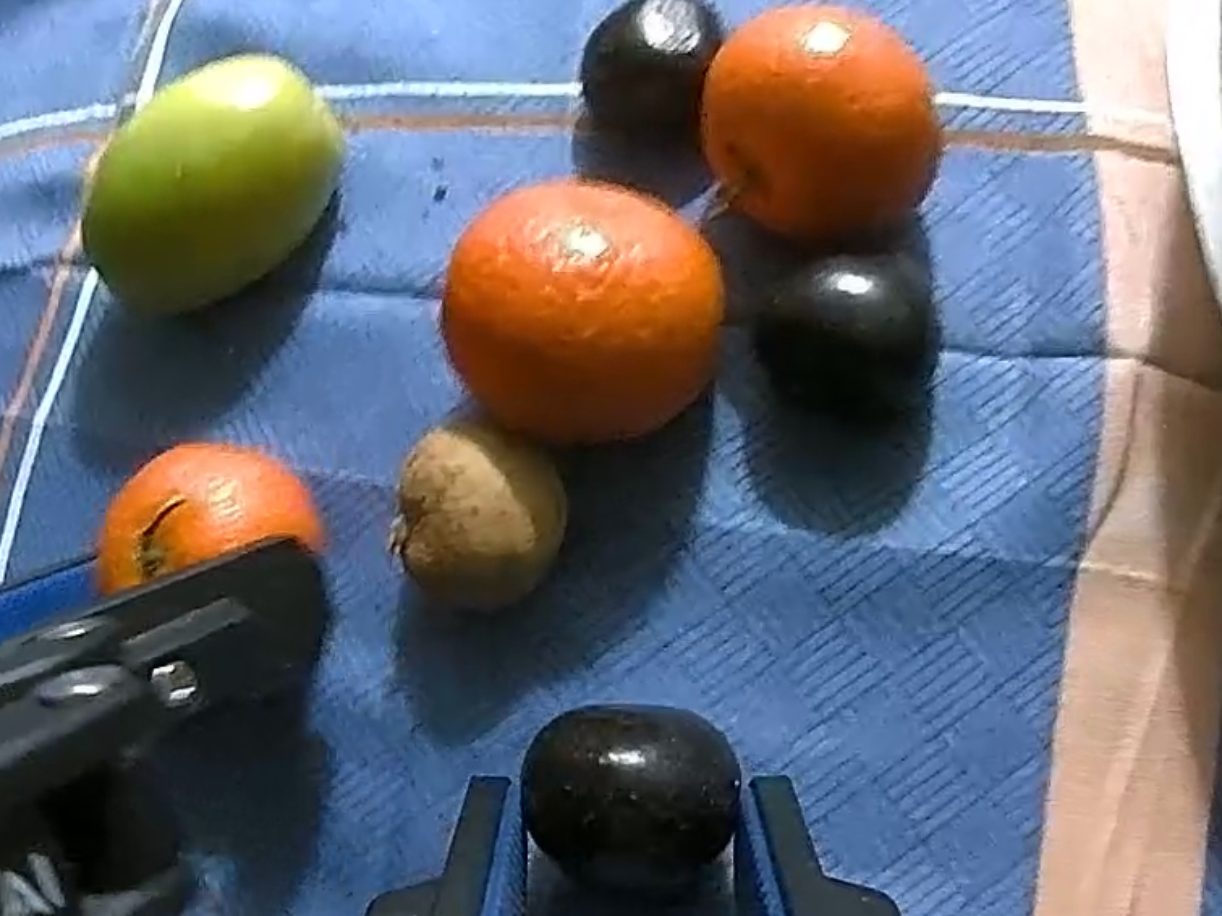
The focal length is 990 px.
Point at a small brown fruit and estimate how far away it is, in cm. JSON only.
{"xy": [483, 510], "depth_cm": 13.1}
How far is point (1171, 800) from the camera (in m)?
0.123
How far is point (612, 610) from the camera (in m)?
0.146
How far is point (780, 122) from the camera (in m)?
0.126
